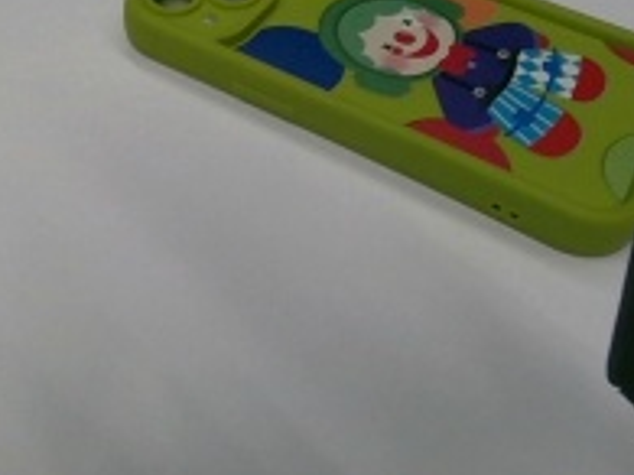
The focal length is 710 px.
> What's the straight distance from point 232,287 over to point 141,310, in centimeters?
2.2 centimeters
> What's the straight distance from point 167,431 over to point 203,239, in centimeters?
4.8 centimeters
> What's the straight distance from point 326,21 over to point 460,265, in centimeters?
8.1 centimeters
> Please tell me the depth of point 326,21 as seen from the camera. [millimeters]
204 millimeters
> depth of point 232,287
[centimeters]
16.5 centimeters
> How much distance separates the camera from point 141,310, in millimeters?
159 millimeters
